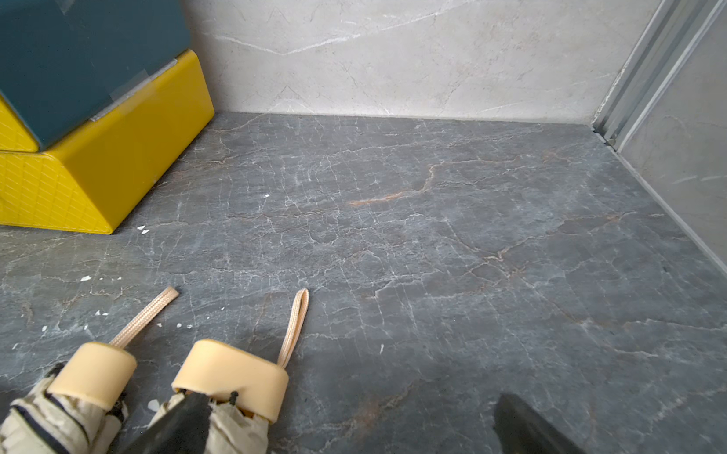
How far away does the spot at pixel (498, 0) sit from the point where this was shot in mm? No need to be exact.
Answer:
335 mm
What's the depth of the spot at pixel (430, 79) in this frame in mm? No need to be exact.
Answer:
394 mm
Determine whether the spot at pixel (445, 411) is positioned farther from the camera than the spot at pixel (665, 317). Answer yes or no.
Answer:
no
